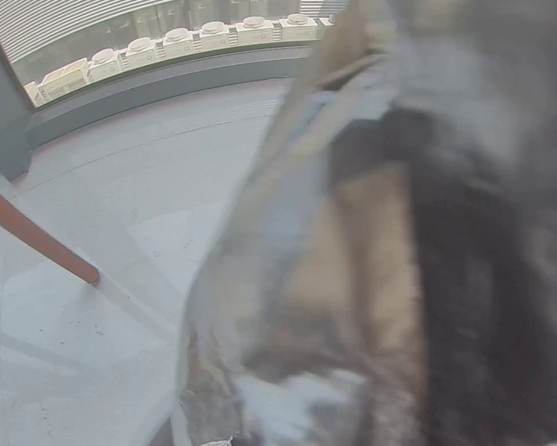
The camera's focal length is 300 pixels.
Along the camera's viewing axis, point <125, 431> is 33.3 cm out.
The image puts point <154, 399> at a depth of 35.6 cm.
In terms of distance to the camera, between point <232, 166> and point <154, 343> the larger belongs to point <232, 166>.
